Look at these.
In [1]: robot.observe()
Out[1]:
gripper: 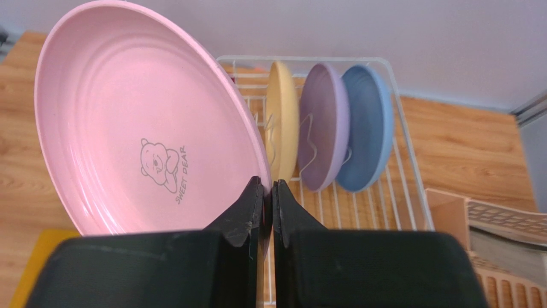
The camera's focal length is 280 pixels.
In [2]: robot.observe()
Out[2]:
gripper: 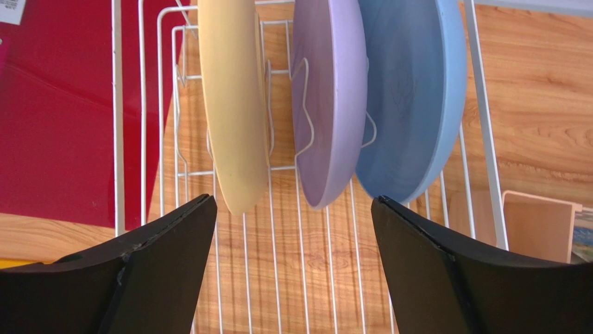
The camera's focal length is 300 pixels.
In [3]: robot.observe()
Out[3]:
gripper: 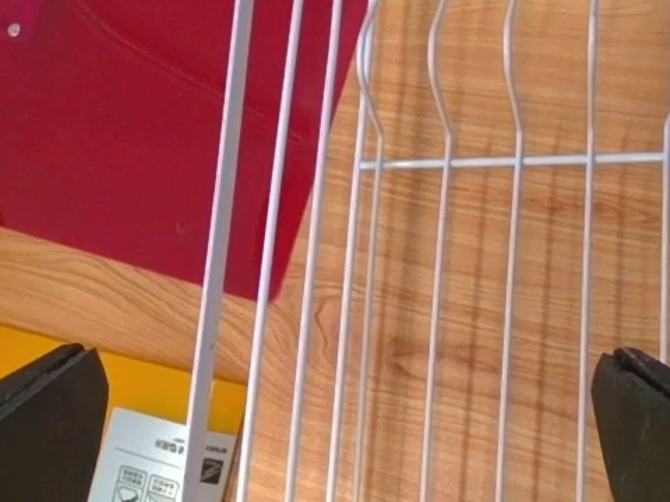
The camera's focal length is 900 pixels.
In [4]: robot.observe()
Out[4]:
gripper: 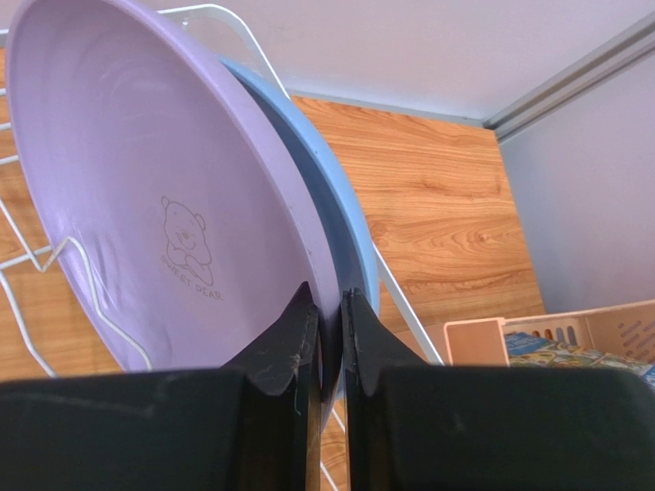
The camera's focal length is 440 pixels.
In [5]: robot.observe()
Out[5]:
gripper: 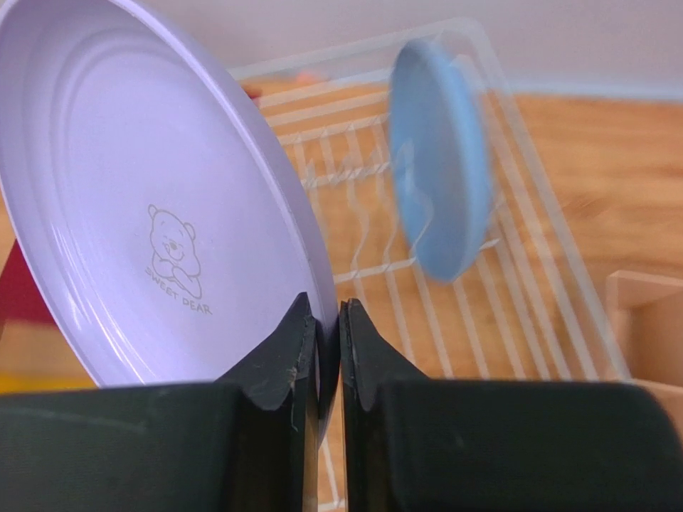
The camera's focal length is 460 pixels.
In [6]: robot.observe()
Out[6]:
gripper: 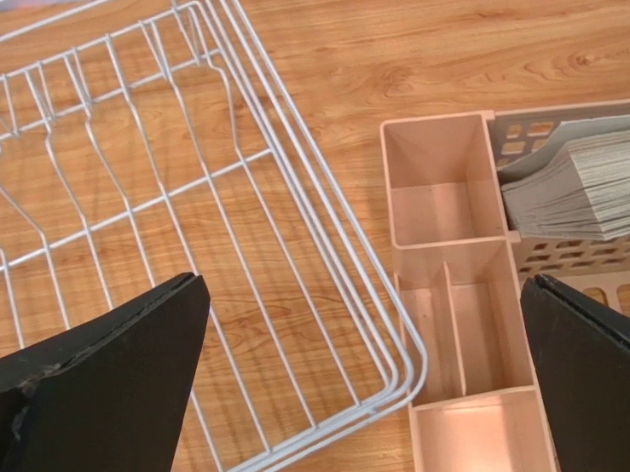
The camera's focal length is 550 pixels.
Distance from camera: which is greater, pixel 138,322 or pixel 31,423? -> Pixel 138,322.
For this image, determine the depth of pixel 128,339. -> 0.108 m.
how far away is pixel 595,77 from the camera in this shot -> 0.424 m.
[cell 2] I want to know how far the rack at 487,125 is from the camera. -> 0.247 m.
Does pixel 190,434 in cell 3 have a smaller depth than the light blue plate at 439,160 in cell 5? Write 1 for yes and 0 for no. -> 1
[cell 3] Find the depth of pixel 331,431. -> 0.405 m.
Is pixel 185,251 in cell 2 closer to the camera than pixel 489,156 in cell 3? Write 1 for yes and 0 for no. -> 1
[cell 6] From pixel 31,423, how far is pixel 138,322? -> 0.036 m.
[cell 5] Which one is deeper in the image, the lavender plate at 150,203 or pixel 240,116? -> The lavender plate at 150,203.
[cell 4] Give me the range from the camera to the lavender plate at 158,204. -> 0.192 m.
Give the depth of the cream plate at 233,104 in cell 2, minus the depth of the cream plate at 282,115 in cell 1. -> -0.166 m.
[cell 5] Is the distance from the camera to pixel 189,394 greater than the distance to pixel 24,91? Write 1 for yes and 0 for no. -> 0
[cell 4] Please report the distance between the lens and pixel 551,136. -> 0.566 m.
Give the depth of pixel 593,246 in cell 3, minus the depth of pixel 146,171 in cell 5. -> 0.201 m.
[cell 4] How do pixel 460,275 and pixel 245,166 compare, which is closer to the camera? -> Pixel 245,166.
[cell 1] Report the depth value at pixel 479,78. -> 0.549 m.
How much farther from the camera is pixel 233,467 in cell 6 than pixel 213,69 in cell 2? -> 0.195 m.
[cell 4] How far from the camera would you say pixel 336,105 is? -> 0.458 m.
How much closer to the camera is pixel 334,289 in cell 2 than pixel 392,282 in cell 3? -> 0.073 m.
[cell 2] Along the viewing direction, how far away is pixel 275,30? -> 0.369 m.
